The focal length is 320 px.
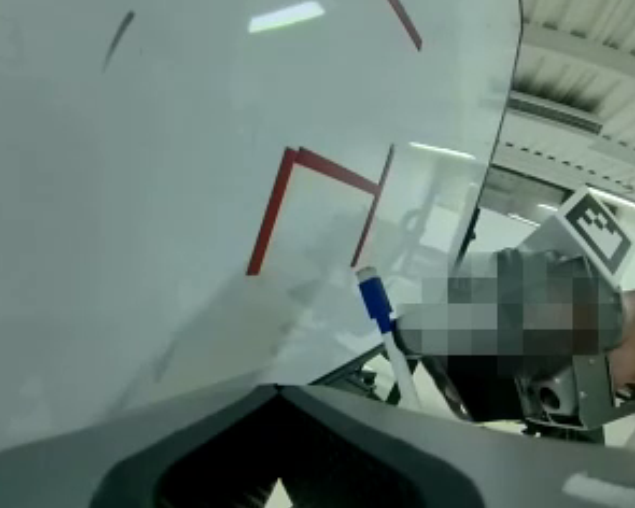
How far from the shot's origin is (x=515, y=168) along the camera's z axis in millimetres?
3907

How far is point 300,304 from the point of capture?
263 mm

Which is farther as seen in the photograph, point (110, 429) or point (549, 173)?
point (549, 173)

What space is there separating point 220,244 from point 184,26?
106mm

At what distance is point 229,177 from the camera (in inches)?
6.11

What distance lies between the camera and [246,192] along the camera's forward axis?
0.554 ft

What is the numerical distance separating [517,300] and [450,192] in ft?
1.337

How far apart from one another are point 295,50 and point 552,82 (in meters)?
3.700

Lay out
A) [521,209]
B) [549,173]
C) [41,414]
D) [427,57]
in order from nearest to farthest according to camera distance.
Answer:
1. [41,414]
2. [427,57]
3. [549,173]
4. [521,209]

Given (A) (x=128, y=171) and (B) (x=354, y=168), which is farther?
(B) (x=354, y=168)

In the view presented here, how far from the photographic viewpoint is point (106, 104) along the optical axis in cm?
9.4

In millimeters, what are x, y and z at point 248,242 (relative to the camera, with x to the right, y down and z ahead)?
(-40, -7, 185)

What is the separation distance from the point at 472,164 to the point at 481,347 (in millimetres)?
560

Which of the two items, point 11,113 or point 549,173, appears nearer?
point 11,113

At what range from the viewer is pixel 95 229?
0.357ft

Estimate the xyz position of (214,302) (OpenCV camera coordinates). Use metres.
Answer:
(-0.059, 0.028, 0.180)

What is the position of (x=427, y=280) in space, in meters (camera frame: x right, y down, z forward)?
(0.219, 0.055, 0.641)

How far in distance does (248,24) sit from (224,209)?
0.301 ft

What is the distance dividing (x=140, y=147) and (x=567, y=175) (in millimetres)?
4857

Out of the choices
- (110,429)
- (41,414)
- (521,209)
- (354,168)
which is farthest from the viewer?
(521,209)

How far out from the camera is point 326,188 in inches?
9.06

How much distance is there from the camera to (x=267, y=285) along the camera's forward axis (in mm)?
216

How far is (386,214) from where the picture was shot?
1.113 ft
